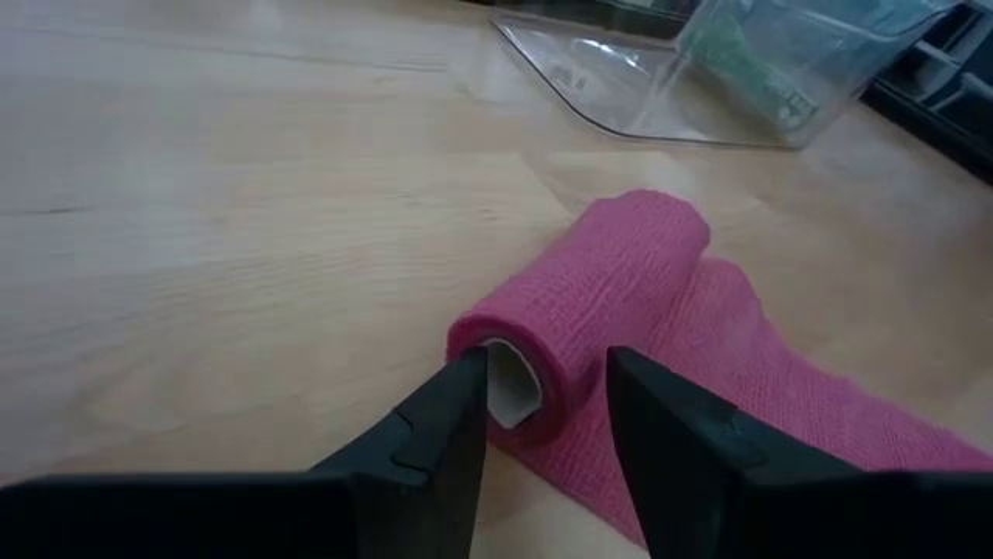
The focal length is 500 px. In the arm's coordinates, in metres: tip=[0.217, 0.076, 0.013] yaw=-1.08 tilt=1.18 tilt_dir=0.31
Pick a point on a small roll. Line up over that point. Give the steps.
Small roll: pixel (598, 295)
Going straight down, the gripper lands at: (546, 371)
Gap right in the picture ≈ 0.014 m
Gap up in the picture ≈ 0.023 m
Picture right, in the arm's axes = (cos(yaw), sin(yaw)) = (cos(-1.08), sin(-1.08)) = (0.471, -0.882)
Picture up, in the arm's axes = (-sin(yaw), cos(yaw)) = (0.882, 0.471)
Move = gap right × picture right + gap up × picture up = 0.014 × (0.471, -0.882) + 0.023 × (0.882, 0.471) = (0.027, -0.002) m
New position = tip + move = (0.217, 0.076) + (0.027, -0.002) = (0.244, 0.074) m
Length of the move = √(0.027² + (-0.002)²) = 0.027 m
Already lined up (within 0.02 m)? 0.027 ≥ 0.02, so no
